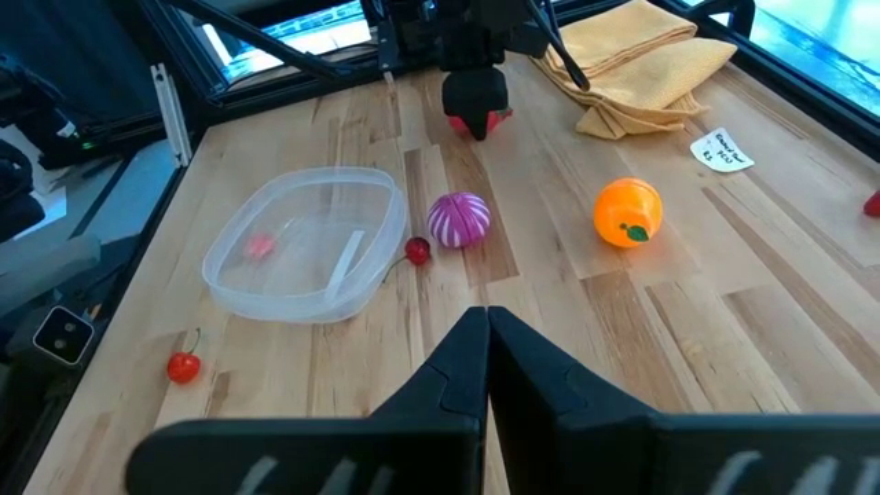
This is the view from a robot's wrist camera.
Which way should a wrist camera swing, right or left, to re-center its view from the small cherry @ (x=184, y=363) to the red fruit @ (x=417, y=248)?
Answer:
right
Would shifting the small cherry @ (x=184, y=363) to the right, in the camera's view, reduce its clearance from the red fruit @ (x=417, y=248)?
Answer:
yes
